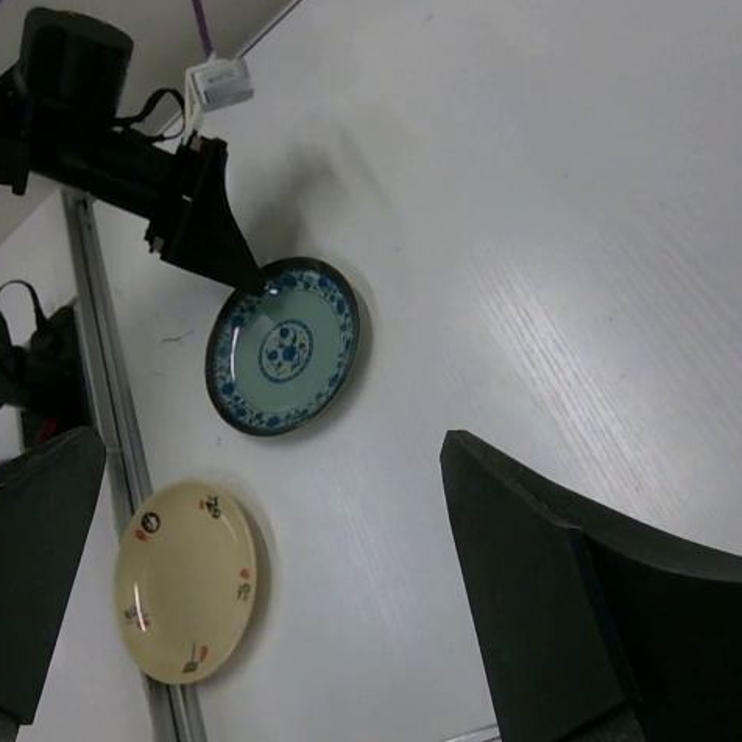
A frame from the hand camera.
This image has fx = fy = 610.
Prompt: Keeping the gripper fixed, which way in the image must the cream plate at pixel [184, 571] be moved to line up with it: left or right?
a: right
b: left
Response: a

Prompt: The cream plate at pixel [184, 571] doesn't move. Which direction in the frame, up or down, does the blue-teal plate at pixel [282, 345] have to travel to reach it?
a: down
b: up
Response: a

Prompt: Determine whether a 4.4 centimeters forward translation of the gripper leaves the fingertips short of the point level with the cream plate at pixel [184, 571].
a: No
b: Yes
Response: b

